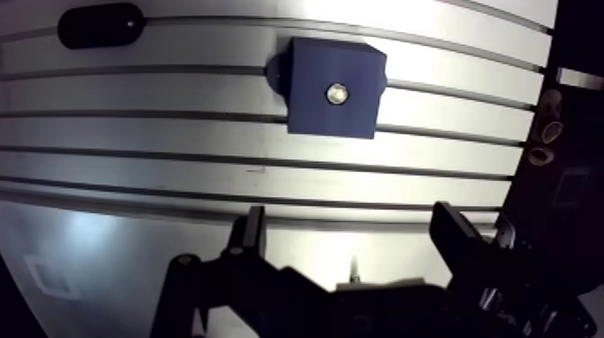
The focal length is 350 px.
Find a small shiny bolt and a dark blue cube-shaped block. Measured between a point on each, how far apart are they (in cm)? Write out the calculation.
Small shiny bolt: pixel (336, 94), depth ≈ 27.0 cm
Dark blue cube-shaped block: pixel (341, 64), depth ≈ 25.9 cm
Offset across the image ≈ 2.3 cm
Depth offset = 27.0 - 25.9 = 1.1 cm
Total distance = √(offset across the image² + depth offset²) = √(2.3² + 1.1²) = 2.5 cm
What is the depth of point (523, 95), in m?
0.336
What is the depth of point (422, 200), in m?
0.405
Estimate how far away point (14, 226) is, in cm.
40.8
